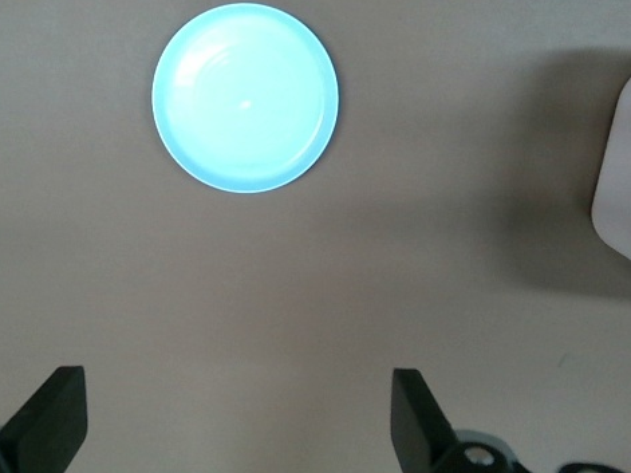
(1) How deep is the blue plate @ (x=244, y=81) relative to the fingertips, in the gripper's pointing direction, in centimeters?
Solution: 37 centimeters.
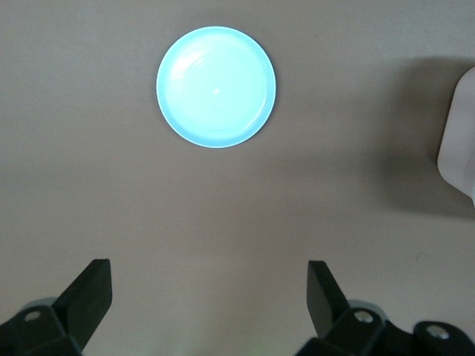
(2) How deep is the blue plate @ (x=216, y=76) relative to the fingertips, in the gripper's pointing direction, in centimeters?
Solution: 37 centimeters.
